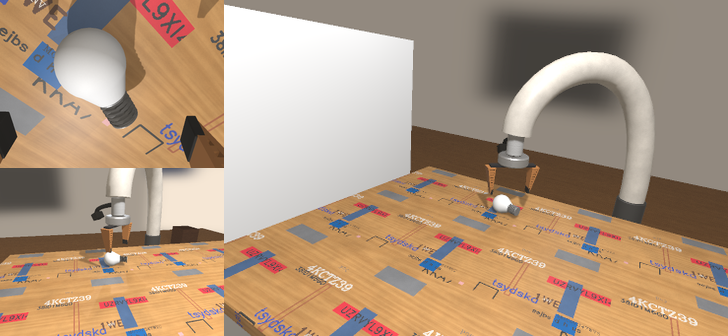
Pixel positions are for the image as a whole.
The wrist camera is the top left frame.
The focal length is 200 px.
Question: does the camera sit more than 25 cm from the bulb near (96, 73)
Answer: No.

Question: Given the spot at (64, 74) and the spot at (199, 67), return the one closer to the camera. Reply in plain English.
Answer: The spot at (64, 74), it seems.

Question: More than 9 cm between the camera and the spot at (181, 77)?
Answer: Yes.

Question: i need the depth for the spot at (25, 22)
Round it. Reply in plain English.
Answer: Depth: 15 cm.

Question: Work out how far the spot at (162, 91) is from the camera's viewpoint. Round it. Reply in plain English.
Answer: The spot at (162, 91) sits about 18 cm away.

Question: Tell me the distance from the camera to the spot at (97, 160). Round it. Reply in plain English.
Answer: 24 cm.

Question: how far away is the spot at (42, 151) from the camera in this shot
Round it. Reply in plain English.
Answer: That's 23 cm.

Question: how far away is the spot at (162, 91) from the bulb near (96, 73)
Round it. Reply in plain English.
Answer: Somewhere around 9 cm.

